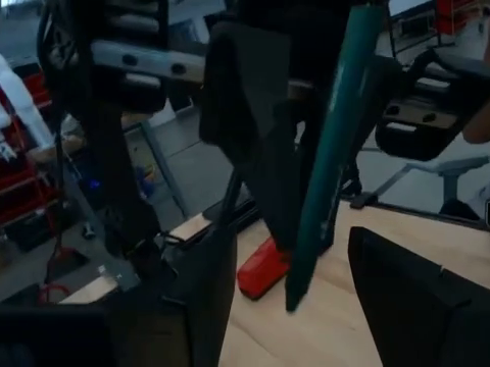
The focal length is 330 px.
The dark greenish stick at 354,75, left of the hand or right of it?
Right
